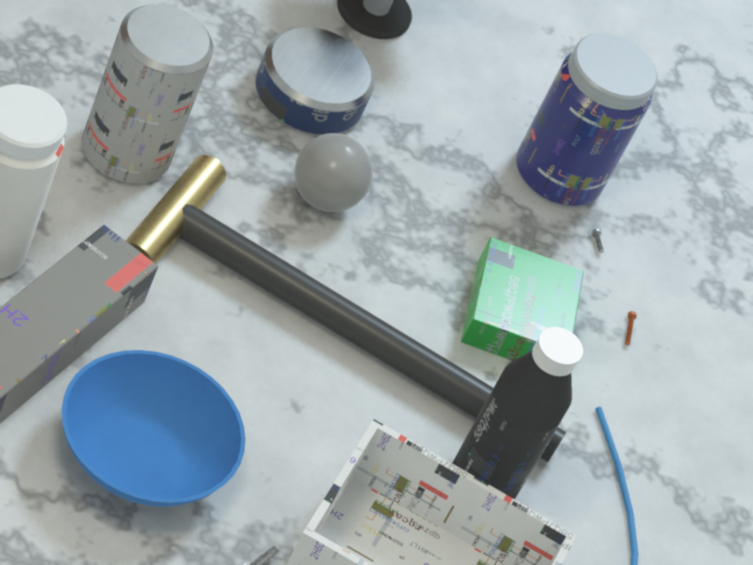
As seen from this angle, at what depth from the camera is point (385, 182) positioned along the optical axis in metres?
2.112

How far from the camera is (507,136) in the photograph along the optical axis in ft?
7.171

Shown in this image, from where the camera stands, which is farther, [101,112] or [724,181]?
[724,181]

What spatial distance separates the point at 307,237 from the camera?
6.731ft

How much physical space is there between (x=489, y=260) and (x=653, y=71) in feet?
0.619

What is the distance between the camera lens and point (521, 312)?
2031mm

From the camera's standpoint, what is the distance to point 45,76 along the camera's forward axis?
2073 millimetres

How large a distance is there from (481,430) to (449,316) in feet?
0.527

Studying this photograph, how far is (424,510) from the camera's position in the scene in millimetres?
1910

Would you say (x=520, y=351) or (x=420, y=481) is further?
(x=520, y=351)

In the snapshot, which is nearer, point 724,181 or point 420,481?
point 420,481

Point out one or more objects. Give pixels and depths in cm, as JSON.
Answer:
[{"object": "bowl", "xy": [152, 428], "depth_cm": 189.0}, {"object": "bolt", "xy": [630, 326], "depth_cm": 208.8}]

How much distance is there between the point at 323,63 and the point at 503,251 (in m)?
0.199

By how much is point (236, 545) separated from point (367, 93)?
41.5 cm

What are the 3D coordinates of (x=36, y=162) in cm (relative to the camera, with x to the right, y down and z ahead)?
(-22.0, -7.7, 184.8)

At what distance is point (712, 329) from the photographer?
2120 mm

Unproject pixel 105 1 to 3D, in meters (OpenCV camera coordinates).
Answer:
(-0.203, -0.210, 2.143)

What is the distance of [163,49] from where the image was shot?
195.1 centimetres
